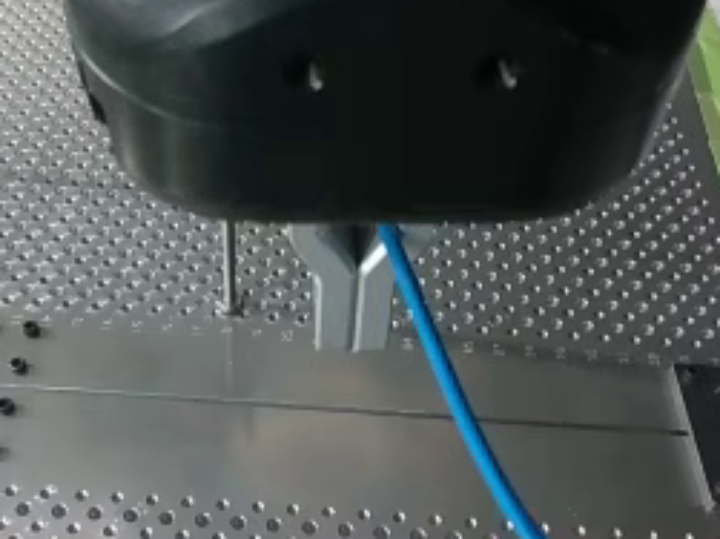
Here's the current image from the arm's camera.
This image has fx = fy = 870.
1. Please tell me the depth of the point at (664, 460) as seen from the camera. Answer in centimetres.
53.8 centimetres
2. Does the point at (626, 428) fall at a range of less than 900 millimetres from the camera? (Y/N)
Y
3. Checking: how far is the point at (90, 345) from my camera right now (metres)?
0.556 metres
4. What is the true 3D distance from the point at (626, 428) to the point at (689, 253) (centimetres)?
17.1 centimetres
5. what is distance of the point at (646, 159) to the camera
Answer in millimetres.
733 millimetres
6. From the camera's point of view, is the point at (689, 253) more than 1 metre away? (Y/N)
N
